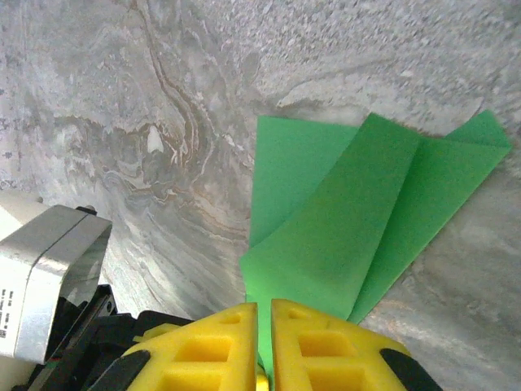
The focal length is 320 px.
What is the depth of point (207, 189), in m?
0.173
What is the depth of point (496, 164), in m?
0.081
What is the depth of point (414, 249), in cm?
9.8
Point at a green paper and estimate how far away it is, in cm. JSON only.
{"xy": [313, 262], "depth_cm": 12.3}
